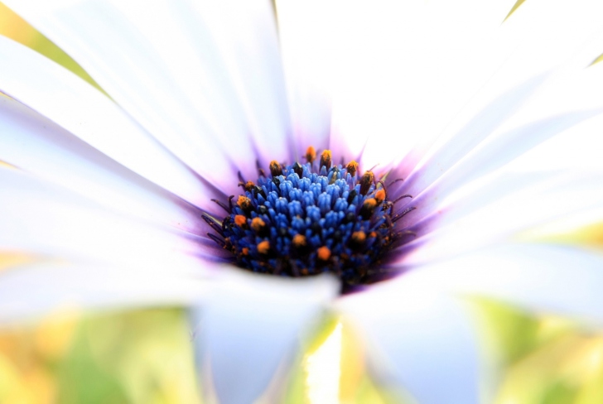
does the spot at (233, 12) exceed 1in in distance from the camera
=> yes
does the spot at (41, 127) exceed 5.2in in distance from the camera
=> no
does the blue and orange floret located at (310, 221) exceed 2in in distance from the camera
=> yes
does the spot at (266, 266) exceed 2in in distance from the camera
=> yes
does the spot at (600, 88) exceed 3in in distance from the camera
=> no
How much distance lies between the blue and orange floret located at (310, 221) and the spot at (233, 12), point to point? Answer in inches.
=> 0.7in
